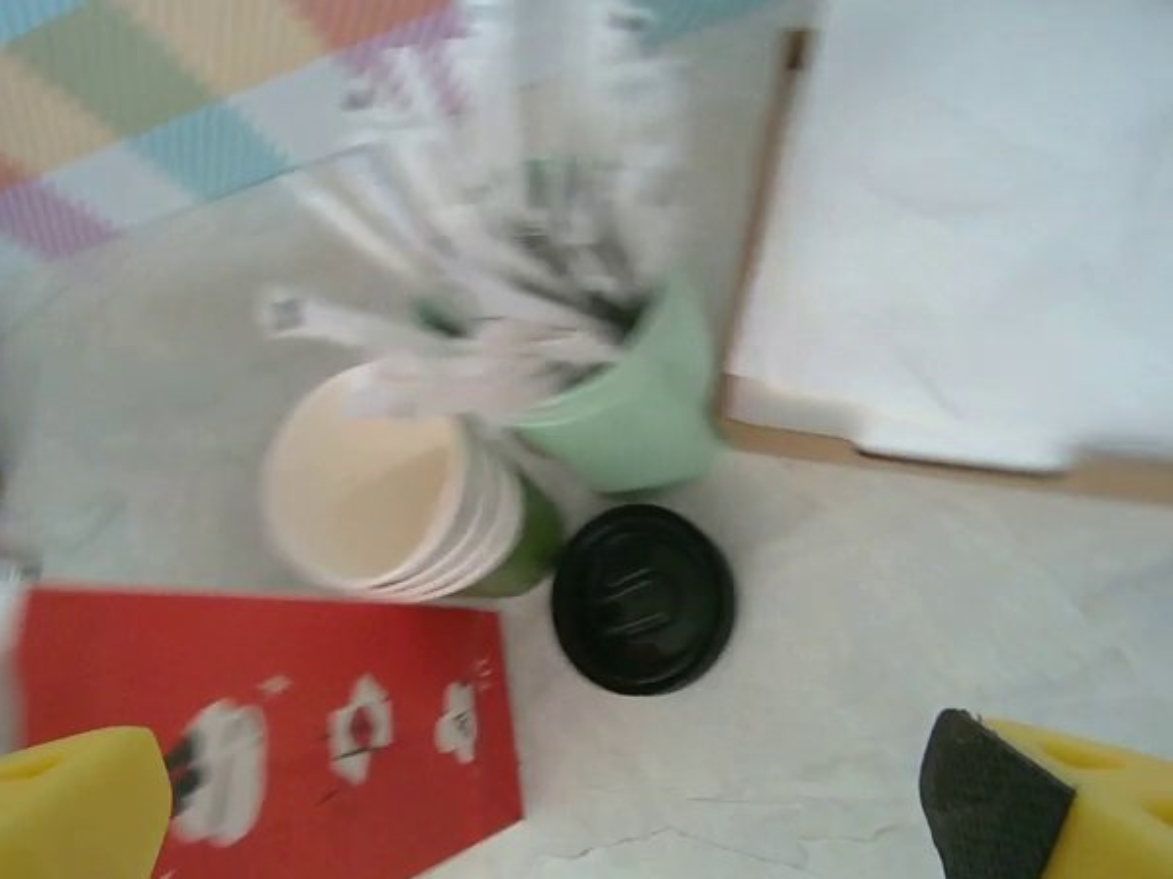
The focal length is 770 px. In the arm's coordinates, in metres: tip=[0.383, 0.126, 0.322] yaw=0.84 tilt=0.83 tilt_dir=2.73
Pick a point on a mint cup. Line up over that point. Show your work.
Mint cup: at (634, 420)
Spot straight below the gripper: (759, 732)
Gap right in the image ~ -0.028 m
Gap up in the image ~ 0.120 m
Image right, in the arm's axes = (cos(yaw), sin(yaw)) = (cos(0.84), sin(0.84)) = (0.667, 0.745)
Image up, in the arm's axes = (-sin(yaw), cos(yaw)) = (-0.745, 0.667)
Move = gap right * image right + gap up * image up = -0.028 * (0.667, 0.745) + 0.120 * (-0.745, 0.667) = (-0.108, 0.059) m
Goal = tip + move = (0.383, 0.126) + (-0.108, 0.059) = (0.275, 0.185) m
Distance to move = sqrt((-0.108)**2 + 0.059**2) = 0.123 m
Lined up already (within 0.02 m)? 0.123 >= 0.02, so no
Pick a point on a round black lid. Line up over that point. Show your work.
Round black lid: at (642, 599)
Spot straight below the gripper: (759, 732)
Gap right in the image ~ -0.049 m
Gap up in the image ~ 0.064 m
Image right, in the arm's axes = (cos(yaw), sin(yaw)) = (cos(0.84), sin(0.84)) = (0.667, 0.745)
Image up, in the arm's axes = (-sin(yaw), cos(yaw)) = (-0.745, 0.667)
Move = gap right * image right + gap up * image up = -0.049 * (0.667, 0.745) + 0.064 * (-0.745, 0.667) = (-0.080, 0.006) m
Goal = tip + move = (0.383, 0.126) + (-0.080, 0.006) = (0.303, 0.132) m
Distance to move = sqrt((-0.080)**2 + 0.006**2) = 0.080 m
Lined up already (within 0.02 m)? 0.080 >= 0.02, so no
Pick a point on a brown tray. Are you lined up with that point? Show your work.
Brown tray: at (1105, 477)
Spot straight below the gripper: (759, 732)
Gap right in the image ~ 0.148 m
Gap up in the image ~ 0.097 m
Image right, in the arm's axes = (cos(yaw), sin(yaw)) = (cos(0.84), sin(0.84)) = (0.667, 0.745)
Image up, in the arm's axes = (-sin(yaw), cos(yaw)) = (-0.745, 0.667)
Move = gap right * image right + gap up * image up = 0.148 * (0.667, 0.745) + 0.097 * (-0.745, 0.667) = (0.026, 0.175) m
Goal = tip + move = (0.383, 0.126) + (0.026, 0.175) = (0.409, 0.301) m
Distance to move = sqrt(0.026**2 + 0.175**2) = 0.177 m
Lined up (within 0.02 m)? 0.177 >= 0.02, so no
